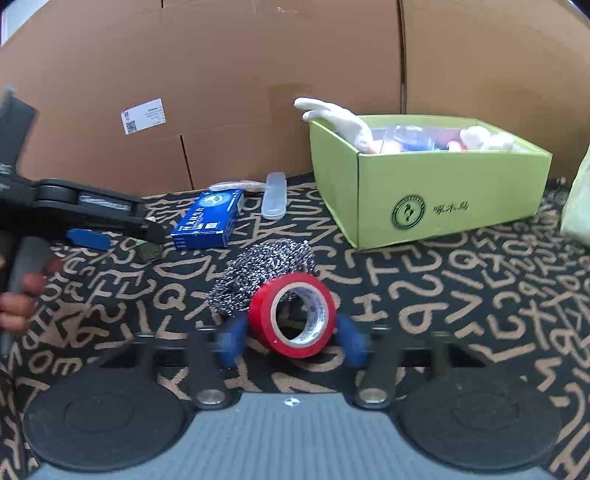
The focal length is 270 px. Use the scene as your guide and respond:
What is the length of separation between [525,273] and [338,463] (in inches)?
9.52

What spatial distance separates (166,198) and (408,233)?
0.344 m

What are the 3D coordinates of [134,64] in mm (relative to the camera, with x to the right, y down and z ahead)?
(-231, -274, 285)

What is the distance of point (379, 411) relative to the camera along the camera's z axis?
0.170 feet

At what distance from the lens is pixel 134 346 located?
7.8cm

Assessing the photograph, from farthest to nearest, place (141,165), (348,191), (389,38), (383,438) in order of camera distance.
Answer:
(141,165)
(389,38)
(348,191)
(383,438)

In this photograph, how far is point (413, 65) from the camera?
30.2 cm

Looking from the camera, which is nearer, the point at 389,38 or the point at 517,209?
the point at 517,209

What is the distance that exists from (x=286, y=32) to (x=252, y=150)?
18.1 centimetres

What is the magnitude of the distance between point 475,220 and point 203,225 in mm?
265

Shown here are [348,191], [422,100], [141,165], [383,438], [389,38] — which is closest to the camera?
[383,438]

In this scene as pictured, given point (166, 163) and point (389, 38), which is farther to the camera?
point (166, 163)

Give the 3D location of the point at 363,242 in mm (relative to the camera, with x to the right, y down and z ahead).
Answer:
(60, -6, 224)

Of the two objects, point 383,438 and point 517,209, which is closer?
point 383,438

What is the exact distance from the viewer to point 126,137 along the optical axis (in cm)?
35.1

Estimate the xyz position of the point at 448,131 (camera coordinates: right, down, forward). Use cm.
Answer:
(21.7, -16.4, 30.8)

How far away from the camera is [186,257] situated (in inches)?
9.67

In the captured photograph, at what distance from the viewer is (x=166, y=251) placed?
0.257 m

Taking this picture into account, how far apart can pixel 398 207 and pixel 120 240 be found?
0.302 m

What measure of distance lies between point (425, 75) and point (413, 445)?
433mm

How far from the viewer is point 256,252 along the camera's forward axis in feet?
0.580

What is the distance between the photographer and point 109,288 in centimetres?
21.3

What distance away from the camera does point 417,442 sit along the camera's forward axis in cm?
3.9
